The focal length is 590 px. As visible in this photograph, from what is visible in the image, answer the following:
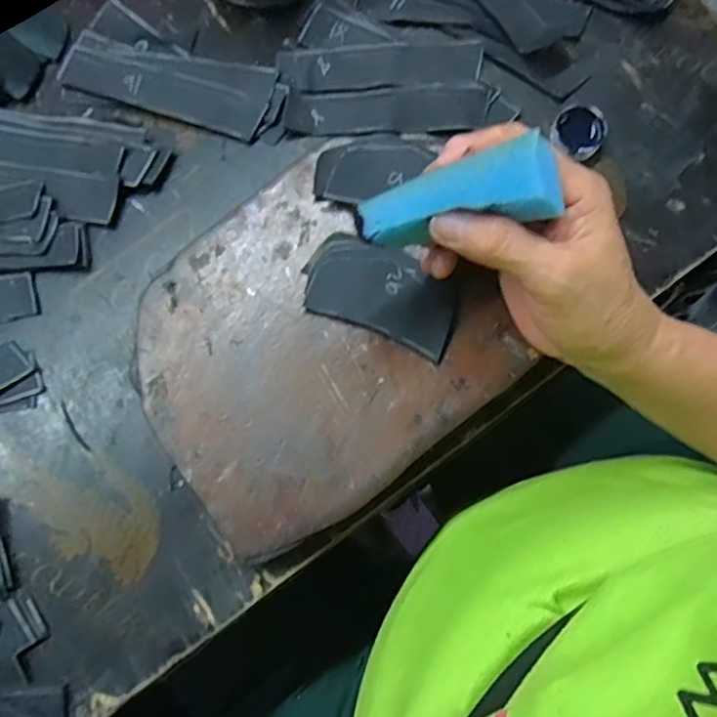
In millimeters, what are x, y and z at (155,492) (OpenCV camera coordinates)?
(-112, 74, 327)

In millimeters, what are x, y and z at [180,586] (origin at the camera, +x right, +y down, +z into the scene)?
(-96, 123, 318)

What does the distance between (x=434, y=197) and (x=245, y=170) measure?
6.38 inches

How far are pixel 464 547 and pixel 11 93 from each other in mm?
393

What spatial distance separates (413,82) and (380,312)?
0.154 m

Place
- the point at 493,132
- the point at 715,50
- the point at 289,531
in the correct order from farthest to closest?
the point at 715,50 > the point at 289,531 > the point at 493,132

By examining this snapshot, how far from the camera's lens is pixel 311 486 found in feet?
1.009

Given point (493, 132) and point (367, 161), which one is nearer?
point (493, 132)

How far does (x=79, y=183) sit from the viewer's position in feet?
1.171

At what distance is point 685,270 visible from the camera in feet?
1.140

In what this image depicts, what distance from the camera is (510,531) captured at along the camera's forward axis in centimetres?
32.7

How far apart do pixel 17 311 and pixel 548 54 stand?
14.28 inches

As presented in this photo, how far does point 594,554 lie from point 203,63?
1.192 ft

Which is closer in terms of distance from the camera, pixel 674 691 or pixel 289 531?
pixel 674 691

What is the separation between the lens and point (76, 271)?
0.353m

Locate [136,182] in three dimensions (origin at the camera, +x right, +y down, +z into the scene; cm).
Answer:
(-13.4, -10.6, 35.7)

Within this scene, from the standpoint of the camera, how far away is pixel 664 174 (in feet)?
1.180

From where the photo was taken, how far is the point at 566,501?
0.334 meters

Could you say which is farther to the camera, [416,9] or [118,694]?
[416,9]

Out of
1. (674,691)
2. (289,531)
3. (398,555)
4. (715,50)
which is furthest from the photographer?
(398,555)

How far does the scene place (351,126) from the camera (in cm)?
37.0

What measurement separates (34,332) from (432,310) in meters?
0.231

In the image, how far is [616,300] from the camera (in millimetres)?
258
